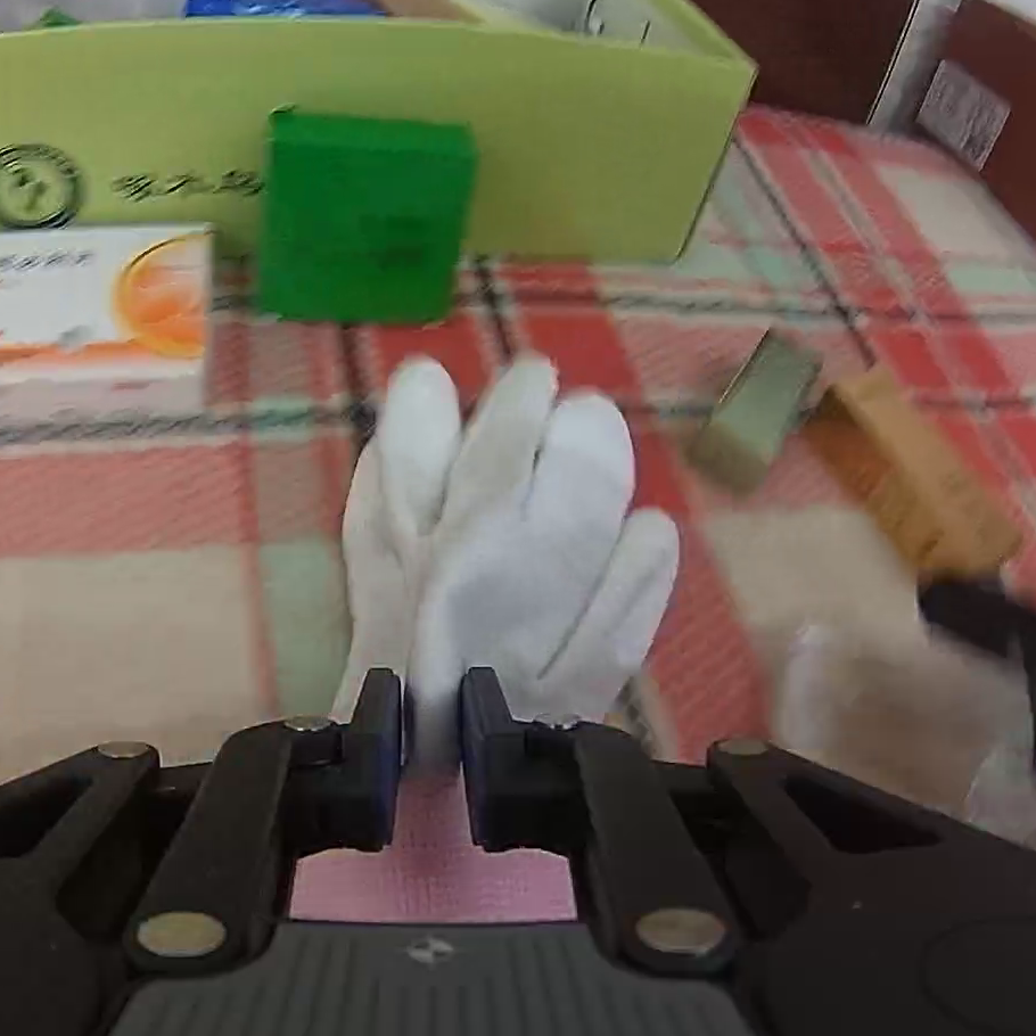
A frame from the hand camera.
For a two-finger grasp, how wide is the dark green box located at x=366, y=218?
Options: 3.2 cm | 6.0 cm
6.0 cm
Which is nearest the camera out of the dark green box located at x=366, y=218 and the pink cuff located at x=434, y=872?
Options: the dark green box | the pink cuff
the pink cuff
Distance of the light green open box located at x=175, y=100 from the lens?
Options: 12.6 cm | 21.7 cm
21.7 cm
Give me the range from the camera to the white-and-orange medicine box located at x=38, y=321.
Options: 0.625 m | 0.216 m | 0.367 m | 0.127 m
0.216 m
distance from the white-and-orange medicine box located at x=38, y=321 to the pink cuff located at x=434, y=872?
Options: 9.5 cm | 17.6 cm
17.6 cm
